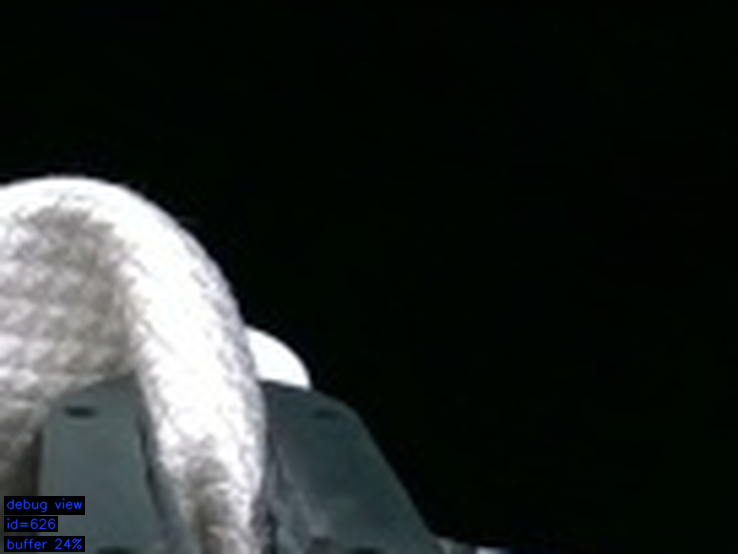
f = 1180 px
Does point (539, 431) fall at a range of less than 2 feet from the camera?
no
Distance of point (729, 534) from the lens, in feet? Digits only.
4.1
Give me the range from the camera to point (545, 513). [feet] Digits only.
4.2
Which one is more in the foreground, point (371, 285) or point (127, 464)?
point (127, 464)
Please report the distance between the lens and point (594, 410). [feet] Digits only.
4.0
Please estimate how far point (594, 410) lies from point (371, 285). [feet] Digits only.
0.8
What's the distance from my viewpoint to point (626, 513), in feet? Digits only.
4.2
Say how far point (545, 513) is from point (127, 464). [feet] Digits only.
4.0
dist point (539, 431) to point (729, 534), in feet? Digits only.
0.7
